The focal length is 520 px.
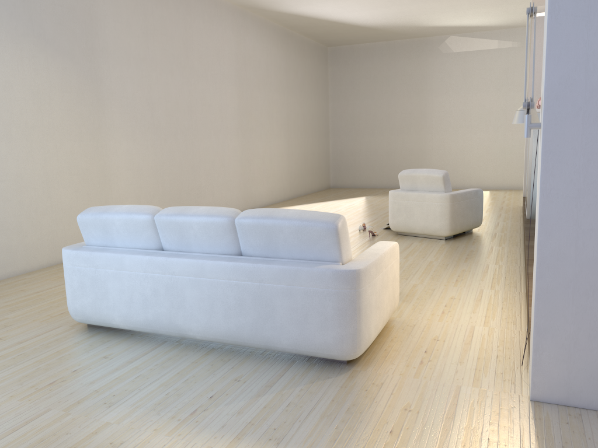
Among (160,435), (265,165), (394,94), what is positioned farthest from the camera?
(394,94)

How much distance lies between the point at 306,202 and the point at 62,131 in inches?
224

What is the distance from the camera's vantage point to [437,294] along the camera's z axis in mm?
4129

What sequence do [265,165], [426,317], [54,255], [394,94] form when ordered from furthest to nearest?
1. [394,94]
2. [265,165]
3. [54,255]
4. [426,317]

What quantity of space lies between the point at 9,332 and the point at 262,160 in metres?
6.86

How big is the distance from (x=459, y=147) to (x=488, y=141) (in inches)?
26.1

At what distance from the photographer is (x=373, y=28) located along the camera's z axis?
36.2ft

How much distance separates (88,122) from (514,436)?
17.8 ft

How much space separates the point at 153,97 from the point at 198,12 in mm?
1816

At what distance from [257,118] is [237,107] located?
780 mm

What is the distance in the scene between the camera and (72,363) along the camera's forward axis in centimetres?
301

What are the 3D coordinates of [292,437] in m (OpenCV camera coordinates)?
(-0.03, 0.91, 2.19)

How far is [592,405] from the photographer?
7.69 feet

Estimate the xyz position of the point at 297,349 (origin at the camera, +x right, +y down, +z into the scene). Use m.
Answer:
(-0.01, 0.71, 2.91)

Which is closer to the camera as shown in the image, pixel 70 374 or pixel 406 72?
pixel 70 374

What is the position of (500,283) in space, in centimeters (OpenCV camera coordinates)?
(171, 51, 439)

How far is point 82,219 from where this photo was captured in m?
3.46

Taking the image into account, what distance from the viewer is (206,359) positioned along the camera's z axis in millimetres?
3018

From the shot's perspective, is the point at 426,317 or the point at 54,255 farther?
the point at 54,255

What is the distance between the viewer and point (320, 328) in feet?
9.21

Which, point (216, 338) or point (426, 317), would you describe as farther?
point (426, 317)

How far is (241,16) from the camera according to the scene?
9059 millimetres

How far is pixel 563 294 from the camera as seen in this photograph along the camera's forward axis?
91.2 inches
